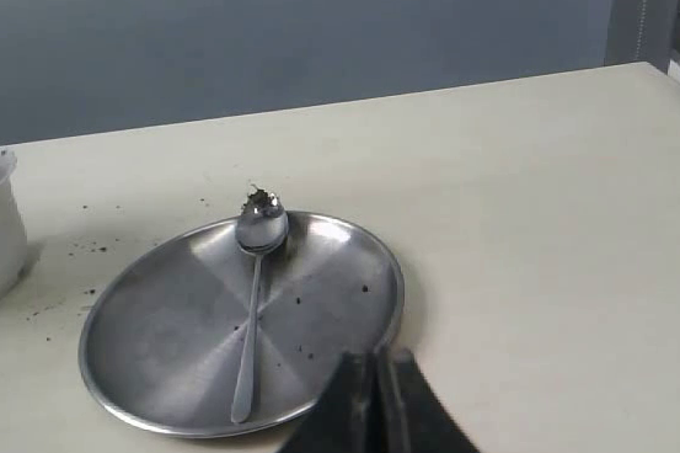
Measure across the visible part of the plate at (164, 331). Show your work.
Actual span ≈ 20.3 cm
Edges: (84, 377), (400, 272)
Apparent span = √((400 − 84)² + (377 − 272)²) = 333 px
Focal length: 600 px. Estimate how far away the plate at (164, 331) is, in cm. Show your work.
Depth = focal length × actual span / apparent span = 600 × 20.3 / 333 = 36.6 cm
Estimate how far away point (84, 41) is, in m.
0.825
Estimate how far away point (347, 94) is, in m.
0.912
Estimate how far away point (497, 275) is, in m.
0.426
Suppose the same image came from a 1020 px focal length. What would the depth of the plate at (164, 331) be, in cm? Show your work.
Depth = focal length × actual span / apparent span = 1020 × 20.3 / 333 = 62.2 cm
